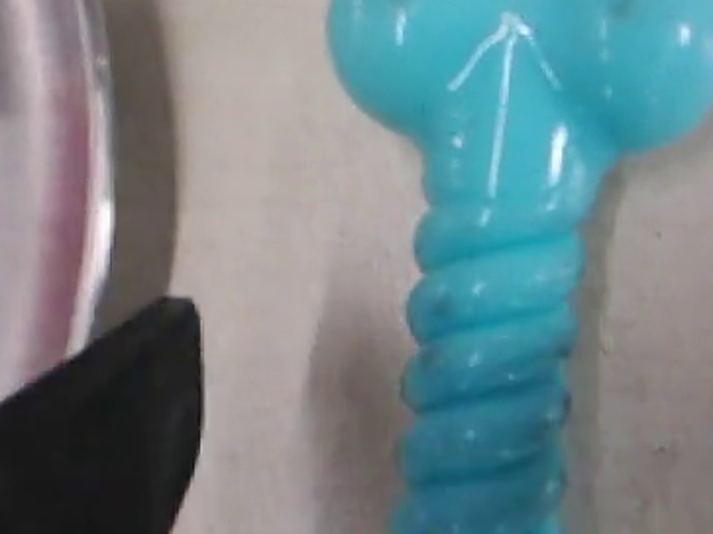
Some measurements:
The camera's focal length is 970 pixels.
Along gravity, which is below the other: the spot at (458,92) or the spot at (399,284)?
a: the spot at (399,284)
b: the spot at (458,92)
a

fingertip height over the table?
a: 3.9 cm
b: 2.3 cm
a

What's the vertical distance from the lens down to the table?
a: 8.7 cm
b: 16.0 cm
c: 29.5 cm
b

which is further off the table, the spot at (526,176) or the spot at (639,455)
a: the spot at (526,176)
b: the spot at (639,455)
a

